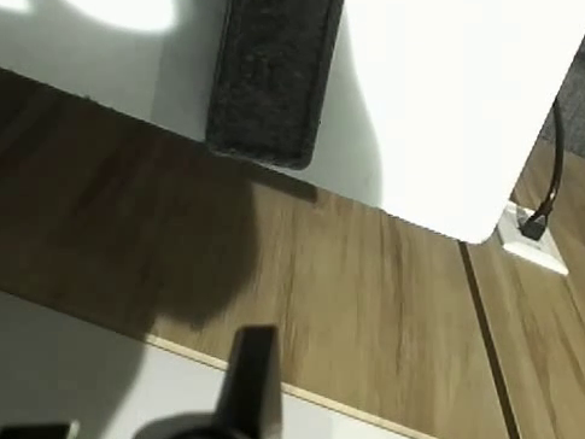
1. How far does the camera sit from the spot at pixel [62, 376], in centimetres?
52.4 centimetres
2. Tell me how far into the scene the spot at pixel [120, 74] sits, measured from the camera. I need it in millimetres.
433 millimetres
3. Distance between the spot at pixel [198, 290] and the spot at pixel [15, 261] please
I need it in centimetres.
12.3 centimetres
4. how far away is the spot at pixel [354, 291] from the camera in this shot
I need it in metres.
0.712 metres
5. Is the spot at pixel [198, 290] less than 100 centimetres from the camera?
yep
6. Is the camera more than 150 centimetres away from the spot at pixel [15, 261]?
nope
